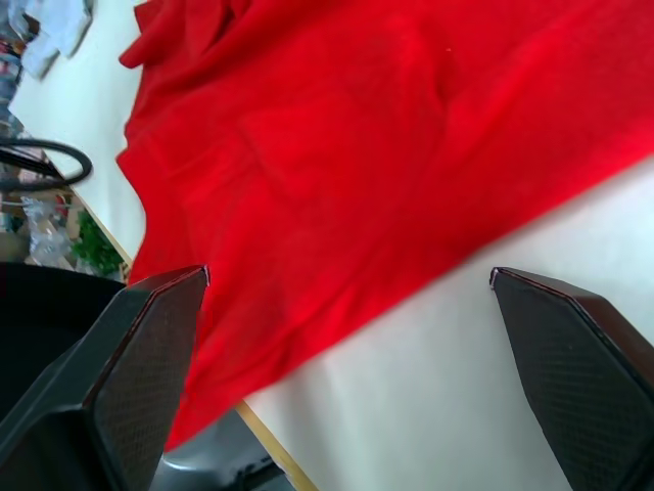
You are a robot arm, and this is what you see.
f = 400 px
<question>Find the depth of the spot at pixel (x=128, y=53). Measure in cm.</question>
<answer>That's 26.8 cm.</answer>
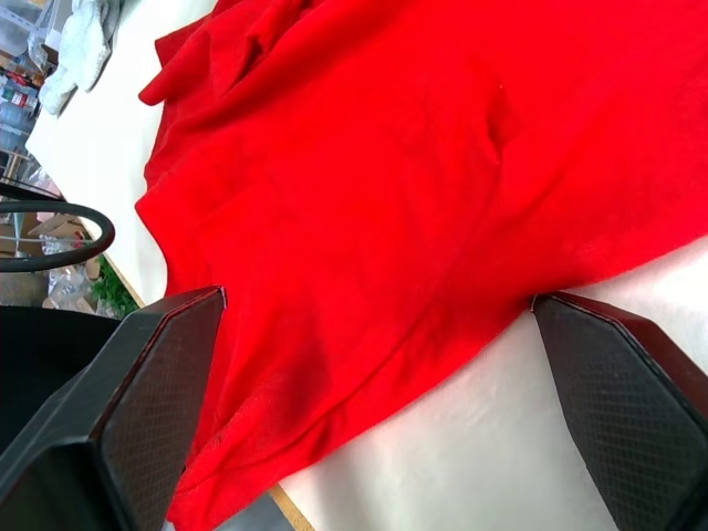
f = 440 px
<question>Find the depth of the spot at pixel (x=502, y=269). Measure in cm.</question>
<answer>That's 9.9 cm.</answer>
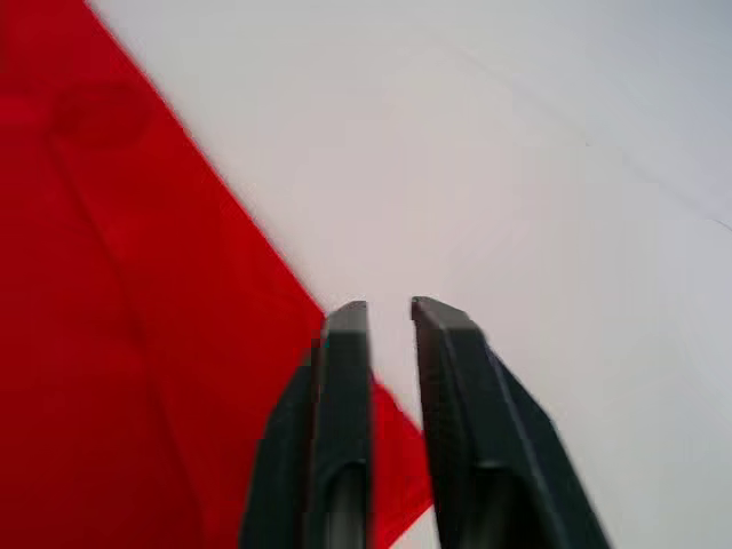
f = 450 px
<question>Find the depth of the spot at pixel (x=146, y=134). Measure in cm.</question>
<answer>That's 20.6 cm.</answer>
